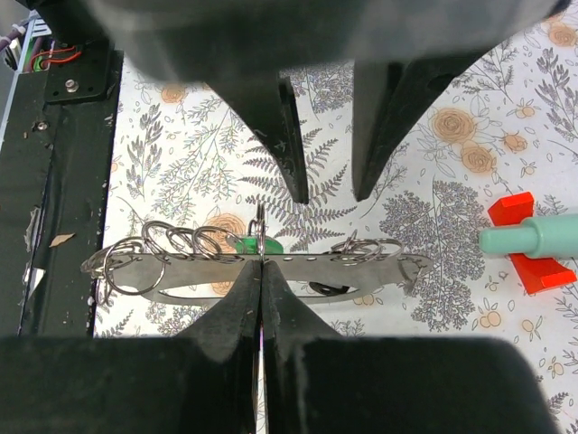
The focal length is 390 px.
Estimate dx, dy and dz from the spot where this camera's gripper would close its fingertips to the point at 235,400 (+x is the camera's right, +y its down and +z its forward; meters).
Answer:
(0.003, 0.005, -0.096)

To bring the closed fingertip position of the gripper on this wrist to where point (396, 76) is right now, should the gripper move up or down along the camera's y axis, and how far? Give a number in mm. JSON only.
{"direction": "up", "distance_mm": 61}

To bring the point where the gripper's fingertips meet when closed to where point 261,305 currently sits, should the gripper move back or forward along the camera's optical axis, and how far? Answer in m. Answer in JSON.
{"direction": "back", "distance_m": 0.044}

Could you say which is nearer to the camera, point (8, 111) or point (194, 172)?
point (194, 172)

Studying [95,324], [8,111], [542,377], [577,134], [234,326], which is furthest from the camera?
[8,111]

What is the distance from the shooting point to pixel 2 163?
1.260 feet

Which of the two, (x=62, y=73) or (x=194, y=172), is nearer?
(x=194, y=172)

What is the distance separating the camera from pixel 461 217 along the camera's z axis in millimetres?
344

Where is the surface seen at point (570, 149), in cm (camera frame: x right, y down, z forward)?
(25.1, -6.0, 36.4)

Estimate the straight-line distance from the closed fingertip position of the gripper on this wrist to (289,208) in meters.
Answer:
0.21

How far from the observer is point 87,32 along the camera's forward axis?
0.42 m

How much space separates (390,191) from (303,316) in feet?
0.93

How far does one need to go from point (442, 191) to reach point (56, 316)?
14.01 inches

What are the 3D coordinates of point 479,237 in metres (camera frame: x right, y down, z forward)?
(0.147, 0.016, 0.313)

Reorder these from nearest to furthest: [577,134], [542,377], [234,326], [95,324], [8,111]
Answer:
[234,326]
[542,377]
[95,324]
[577,134]
[8,111]

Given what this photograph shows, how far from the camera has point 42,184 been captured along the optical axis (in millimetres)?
371

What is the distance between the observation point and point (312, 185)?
0.36 meters

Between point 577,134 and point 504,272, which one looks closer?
point 504,272

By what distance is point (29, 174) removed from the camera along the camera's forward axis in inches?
14.84

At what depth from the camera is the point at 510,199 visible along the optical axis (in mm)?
322

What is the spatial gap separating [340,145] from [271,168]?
70mm

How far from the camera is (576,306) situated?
1.022 feet

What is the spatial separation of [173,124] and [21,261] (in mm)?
195

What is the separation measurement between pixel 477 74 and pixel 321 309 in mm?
283

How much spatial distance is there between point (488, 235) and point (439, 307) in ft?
0.22

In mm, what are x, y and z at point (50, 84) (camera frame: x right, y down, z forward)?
(-266, -147, 416)

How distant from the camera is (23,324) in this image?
320 mm
